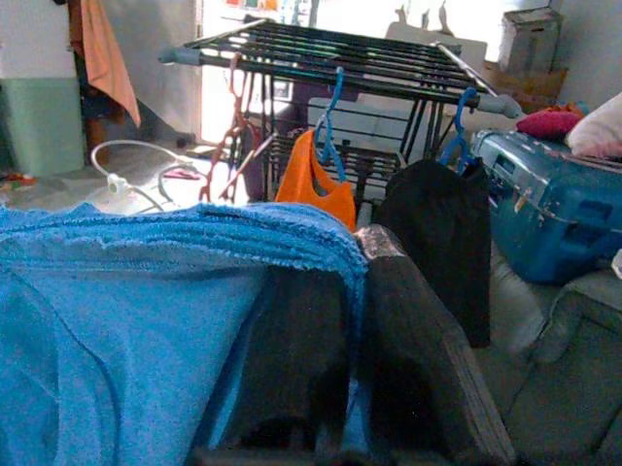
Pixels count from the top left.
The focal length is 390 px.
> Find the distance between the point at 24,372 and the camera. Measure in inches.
5 in.
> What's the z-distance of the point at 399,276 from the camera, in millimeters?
Close to 69 mm.
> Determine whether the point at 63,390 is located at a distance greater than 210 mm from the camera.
Nope
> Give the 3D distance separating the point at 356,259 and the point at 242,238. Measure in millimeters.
Somewhere around 22 mm.
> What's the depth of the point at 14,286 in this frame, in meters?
It's 0.12 m away.
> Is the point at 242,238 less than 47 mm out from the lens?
Nope
